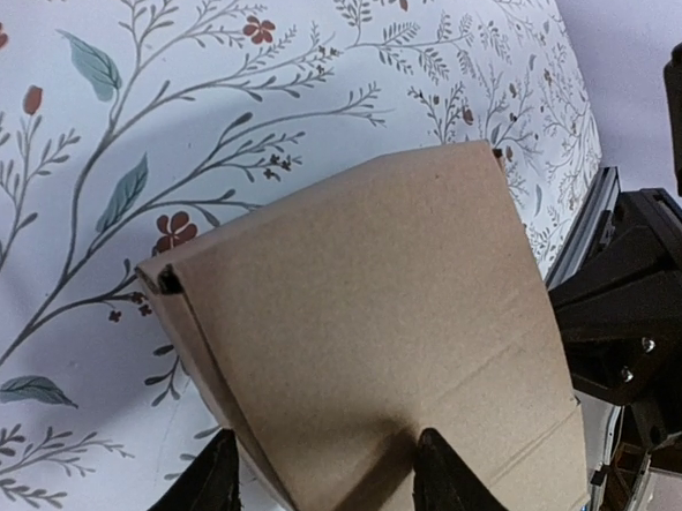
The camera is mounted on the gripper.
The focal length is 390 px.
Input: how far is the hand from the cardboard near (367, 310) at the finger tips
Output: 3.9 centimeters
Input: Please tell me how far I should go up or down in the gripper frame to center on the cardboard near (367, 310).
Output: 3.5 centimeters up
